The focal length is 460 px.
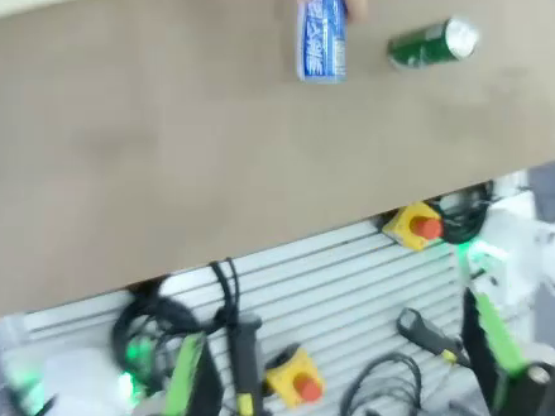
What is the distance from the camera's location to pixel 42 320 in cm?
61.1

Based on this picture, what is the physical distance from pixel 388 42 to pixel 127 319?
1.774ft

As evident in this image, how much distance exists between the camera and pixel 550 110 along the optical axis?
2.417 ft

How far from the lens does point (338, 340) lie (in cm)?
80.1

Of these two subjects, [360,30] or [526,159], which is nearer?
[360,30]

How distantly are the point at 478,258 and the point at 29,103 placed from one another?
81.2cm

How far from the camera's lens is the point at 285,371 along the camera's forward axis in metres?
0.710

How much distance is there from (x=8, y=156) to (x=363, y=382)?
0.715 meters

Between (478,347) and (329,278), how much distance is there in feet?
2.198

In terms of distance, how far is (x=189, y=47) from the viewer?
51.0 centimetres

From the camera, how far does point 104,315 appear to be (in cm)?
63.8

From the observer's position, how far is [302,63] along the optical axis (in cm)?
51.2

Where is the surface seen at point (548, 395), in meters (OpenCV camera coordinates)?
(0.057, 0.041, 0.081)

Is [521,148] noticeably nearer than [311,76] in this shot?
No

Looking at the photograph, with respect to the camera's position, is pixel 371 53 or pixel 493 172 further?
pixel 493 172

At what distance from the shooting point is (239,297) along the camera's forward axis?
72.9cm

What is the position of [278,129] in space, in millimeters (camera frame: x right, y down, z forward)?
(1, -97, 564)

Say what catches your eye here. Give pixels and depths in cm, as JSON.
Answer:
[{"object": "blue can", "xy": [323, 27], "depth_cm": 50.4}]
